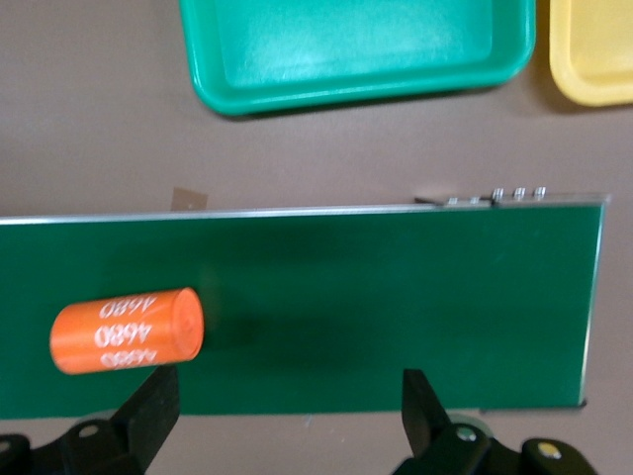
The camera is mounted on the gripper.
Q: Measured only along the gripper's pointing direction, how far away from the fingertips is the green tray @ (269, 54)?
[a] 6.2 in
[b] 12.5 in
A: a
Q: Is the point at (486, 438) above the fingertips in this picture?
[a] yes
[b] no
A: b
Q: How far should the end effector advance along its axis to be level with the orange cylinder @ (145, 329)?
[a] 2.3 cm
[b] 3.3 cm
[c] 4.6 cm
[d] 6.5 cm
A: d
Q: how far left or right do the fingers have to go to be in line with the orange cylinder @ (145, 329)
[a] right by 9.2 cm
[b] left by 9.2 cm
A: b
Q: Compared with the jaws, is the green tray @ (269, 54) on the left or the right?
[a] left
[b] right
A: a
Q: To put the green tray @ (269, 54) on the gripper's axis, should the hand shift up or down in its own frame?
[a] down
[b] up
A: b
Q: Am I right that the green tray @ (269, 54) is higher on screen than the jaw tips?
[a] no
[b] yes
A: b
